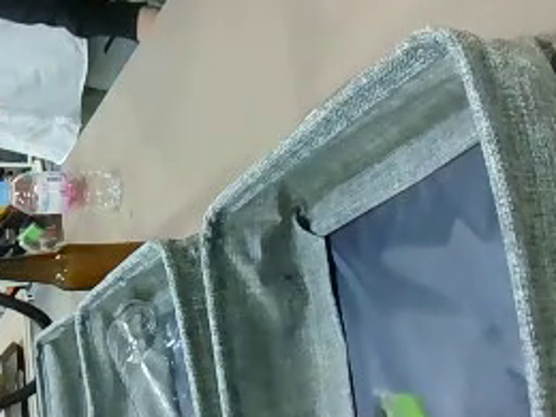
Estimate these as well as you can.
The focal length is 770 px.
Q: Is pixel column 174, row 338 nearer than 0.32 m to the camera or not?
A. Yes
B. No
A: B. No
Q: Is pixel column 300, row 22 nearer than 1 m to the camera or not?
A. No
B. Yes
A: B. Yes
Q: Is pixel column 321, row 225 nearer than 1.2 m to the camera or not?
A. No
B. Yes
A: B. Yes
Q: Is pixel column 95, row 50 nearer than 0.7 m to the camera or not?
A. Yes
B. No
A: B. No
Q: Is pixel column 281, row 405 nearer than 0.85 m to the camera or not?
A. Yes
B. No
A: A. Yes
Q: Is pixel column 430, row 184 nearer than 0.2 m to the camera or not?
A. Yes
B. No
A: B. No
